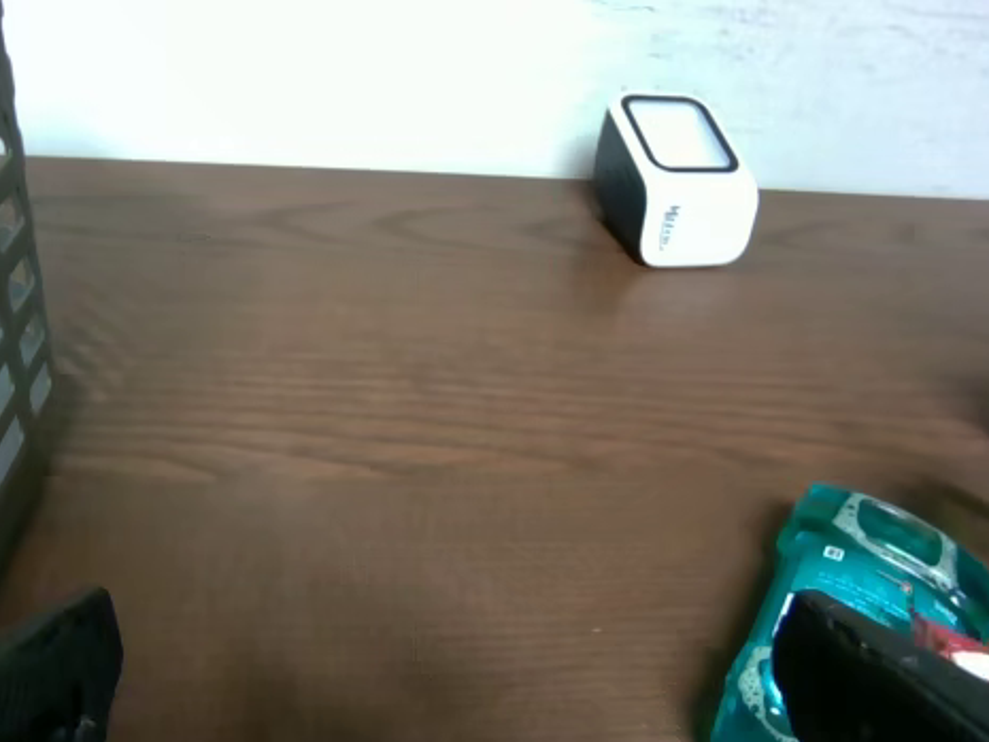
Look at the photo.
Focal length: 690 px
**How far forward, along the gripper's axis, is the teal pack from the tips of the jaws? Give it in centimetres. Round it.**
Approximately 13 cm.

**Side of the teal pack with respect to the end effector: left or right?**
Right.

